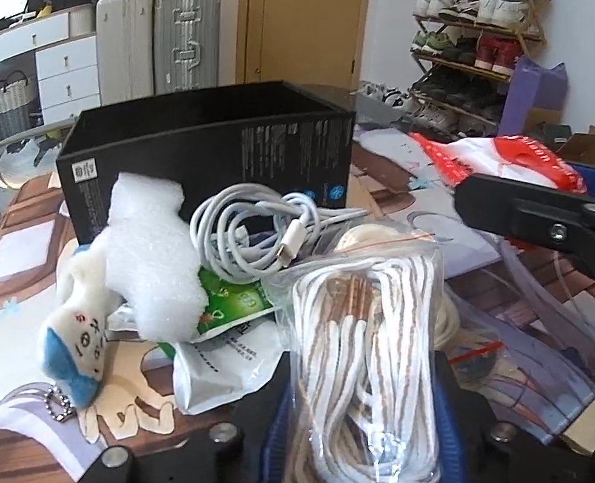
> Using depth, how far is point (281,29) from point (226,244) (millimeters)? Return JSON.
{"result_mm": 2532}
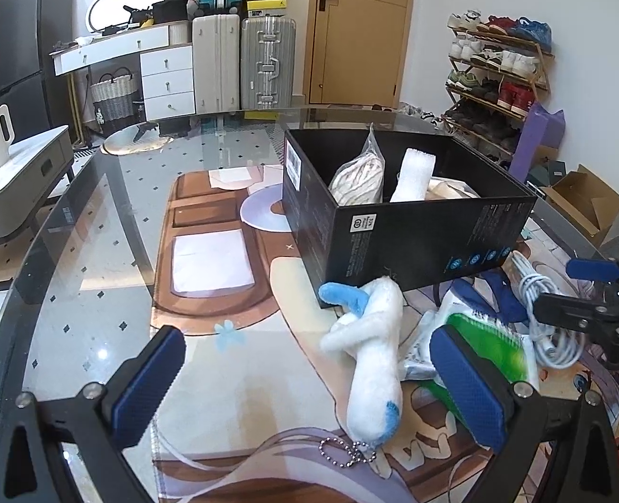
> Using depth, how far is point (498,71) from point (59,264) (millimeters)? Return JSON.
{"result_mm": 1826}
